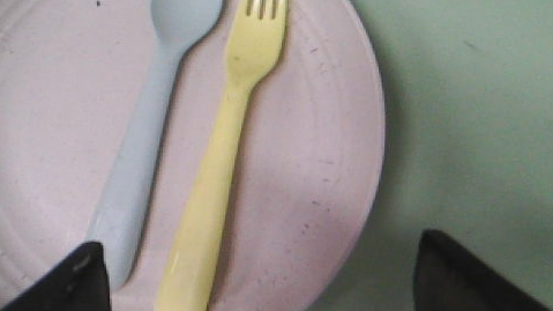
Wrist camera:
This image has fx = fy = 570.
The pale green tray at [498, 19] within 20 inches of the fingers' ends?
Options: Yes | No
Yes

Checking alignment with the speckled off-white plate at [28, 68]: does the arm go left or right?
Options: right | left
left

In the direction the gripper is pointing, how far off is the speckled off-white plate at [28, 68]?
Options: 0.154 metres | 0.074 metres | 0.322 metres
0.154 metres

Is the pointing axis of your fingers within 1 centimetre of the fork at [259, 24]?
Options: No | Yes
No

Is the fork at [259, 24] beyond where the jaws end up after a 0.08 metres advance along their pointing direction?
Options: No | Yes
Yes

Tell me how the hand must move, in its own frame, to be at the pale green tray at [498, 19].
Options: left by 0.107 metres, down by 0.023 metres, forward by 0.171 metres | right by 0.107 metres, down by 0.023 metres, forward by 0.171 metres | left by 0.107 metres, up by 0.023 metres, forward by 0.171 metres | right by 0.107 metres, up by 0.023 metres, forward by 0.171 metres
right by 0.107 metres, up by 0.023 metres, forward by 0.171 metres

